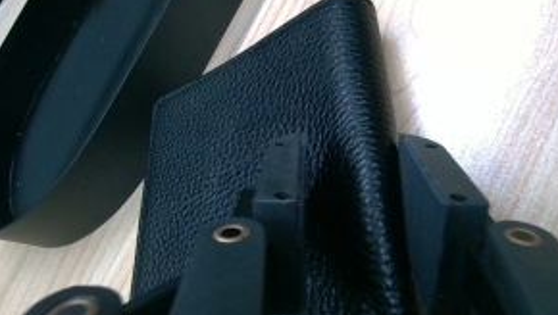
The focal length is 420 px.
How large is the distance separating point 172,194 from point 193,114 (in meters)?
0.03

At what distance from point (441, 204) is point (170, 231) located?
8.6 centimetres

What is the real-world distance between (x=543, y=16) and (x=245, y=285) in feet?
0.35

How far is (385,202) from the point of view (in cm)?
8.5

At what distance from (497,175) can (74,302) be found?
94mm

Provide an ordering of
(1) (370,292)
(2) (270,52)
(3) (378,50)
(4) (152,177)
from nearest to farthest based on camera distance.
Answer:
(1) (370,292)
(3) (378,50)
(2) (270,52)
(4) (152,177)

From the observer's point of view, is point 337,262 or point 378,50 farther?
point 378,50

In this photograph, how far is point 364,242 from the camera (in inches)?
3.28

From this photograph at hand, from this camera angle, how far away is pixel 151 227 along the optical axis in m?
0.14

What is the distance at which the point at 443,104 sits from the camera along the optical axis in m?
0.12

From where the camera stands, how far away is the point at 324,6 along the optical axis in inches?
4.66

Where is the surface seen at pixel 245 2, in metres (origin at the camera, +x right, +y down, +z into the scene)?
(-0.015, -0.070, 0.190)

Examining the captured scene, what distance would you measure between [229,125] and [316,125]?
0.04 metres

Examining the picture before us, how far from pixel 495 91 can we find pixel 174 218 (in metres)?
0.10

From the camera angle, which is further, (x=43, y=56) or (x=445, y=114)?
(x=43, y=56)

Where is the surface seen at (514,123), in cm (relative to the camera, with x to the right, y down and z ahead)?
(6.1, -0.9, 10.3)

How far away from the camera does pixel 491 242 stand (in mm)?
64

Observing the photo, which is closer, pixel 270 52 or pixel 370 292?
pixel 370 292

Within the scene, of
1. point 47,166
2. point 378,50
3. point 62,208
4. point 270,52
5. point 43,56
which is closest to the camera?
point 378,50

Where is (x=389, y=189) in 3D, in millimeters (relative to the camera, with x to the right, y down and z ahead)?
(23, 7, 87)

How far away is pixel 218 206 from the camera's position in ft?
0.38

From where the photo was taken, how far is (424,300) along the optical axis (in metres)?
0.07

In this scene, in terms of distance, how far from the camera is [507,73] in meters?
0.11
